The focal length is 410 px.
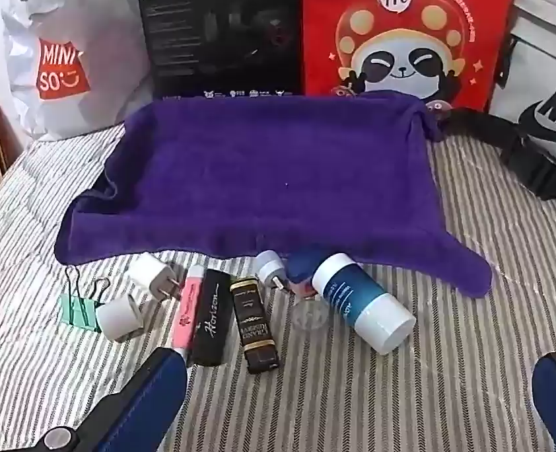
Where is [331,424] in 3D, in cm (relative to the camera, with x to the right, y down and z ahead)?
(3.0, 12.9, 24.1)

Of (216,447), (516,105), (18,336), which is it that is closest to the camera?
(216,447)

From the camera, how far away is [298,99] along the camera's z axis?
1.499 feet

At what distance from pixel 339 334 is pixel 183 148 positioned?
0.29 m

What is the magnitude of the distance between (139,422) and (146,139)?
430 mm

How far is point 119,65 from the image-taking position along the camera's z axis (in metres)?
0.48

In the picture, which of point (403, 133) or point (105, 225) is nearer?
point (105, 225)

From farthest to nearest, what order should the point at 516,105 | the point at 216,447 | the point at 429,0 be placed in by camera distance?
the point at 516,105, the point at 429,0, the point at 216,447

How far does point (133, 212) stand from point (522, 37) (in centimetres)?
46.2

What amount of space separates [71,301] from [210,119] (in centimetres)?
27.0

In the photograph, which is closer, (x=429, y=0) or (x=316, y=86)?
(x=429, y=0)

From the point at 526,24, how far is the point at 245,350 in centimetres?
43.5

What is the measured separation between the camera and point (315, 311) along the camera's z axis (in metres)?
0.30

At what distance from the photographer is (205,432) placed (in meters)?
0.25

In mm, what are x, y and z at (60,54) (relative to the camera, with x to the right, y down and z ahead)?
(-284, -210, 426)

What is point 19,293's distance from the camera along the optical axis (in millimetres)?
351

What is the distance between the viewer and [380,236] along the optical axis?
30.3cm

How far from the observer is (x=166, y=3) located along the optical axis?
0.44 metres

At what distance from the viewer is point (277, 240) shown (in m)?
0.33

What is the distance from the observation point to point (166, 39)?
1.563ft

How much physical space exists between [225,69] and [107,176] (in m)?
0.21

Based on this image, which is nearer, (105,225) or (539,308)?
(539,308)

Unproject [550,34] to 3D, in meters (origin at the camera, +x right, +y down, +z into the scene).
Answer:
(0.281, -0.213, 0.328)
